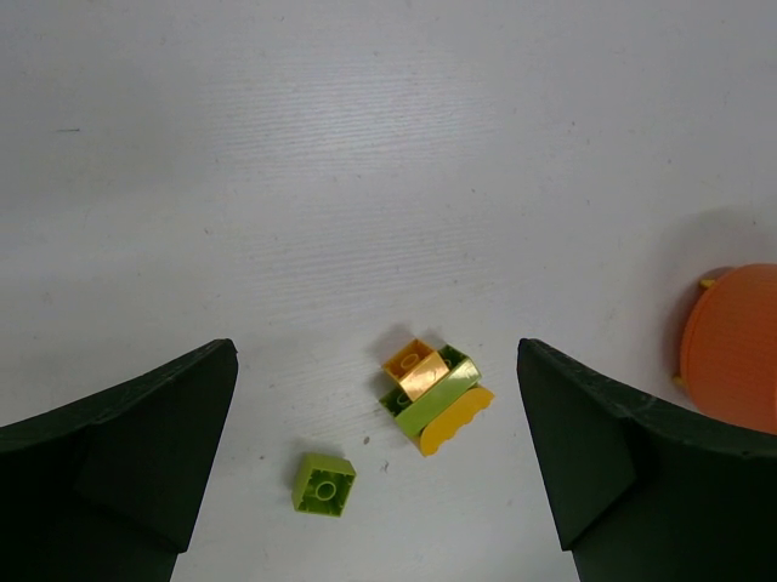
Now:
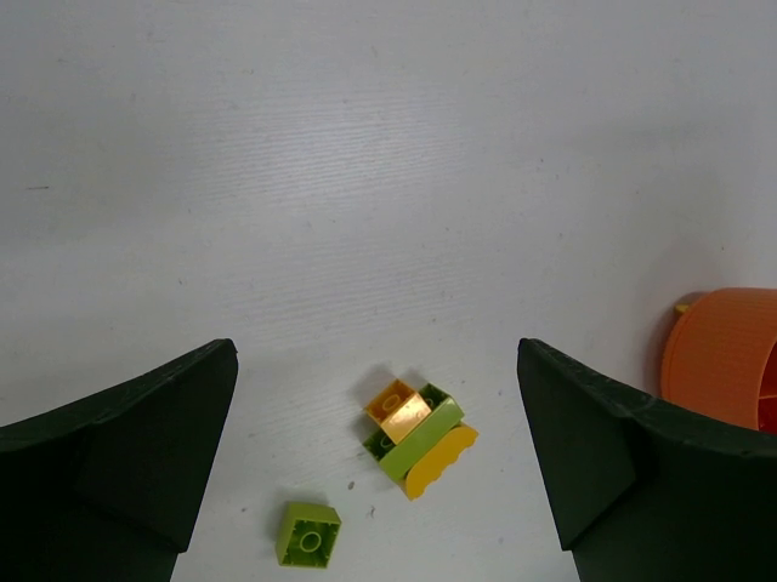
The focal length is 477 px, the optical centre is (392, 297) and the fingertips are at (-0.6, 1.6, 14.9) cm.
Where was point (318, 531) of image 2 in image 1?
[333, 481]
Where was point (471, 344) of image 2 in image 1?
[491, 308]
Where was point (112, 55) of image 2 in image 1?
out of view
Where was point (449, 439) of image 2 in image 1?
[465, 400]
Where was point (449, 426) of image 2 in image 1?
[466, 387]
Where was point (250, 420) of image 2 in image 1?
[271, 371]
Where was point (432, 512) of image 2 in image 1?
[445, 470]
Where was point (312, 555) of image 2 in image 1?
[327, 504]
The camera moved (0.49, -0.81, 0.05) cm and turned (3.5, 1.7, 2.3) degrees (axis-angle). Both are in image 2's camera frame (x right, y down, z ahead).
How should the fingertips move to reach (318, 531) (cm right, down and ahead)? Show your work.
Same point in image 1: (333, 481)
Lens distortion: small, but the point shifts too little to triangulate reliably
Depth ≈ 29.7 cm
Right of the camera = (x - centre x) * depth / focal length = (318 - 392) * 29.7 / 477 = -4.6 cm
Down from the camera = (y - centre y) * depth / focal length = (531 - 297) * 29.7 / 477 = 14.6 cm
From the fingertips = (right, down, depth) - fingertips = (-4.6, 14.6, 29.7) - (-0.6, 1.6, 14.9) = (-4.0, 13.0, 14.8) cm
If I closed now, would that point be between the fingertips? no
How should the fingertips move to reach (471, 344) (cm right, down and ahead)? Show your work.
Same point in image 1: (491, 308)
Lens distortion: small
Corrected for the turn = (491, 308) rotated by (-3.5, -1.7, -2.3) degrees = (478, 333)
Shift in y = 333 - 344 = -11 px
Pixels from centre = 333 - 297 = 36 px
Depth = (focal length * move down - pixels from centre * move ahead) / shift = (477 * (-0.81) - 36 * 0.05) / (-11) = (-386.37 - 1.8) / (-11) = -388.17 / (-11) = 35.3 cm
Right of the camera = (x - centre x) * depth / focal length = (471 - 392) * 35.3 / 477 = 5.8 cm
Down from the camera = (y - centre y) * depth / focal length = (344 - 297) * 35.3 / 477 = 3.5 cm
From the fingertips = (right, down, depth) - fingertips = (5.8, 3.5, 35.3) - (-0.6, 1.6, 14.9) = (6.4, 1.9, 20.4) cm
If I closed now, would that point be between the fingertips? no
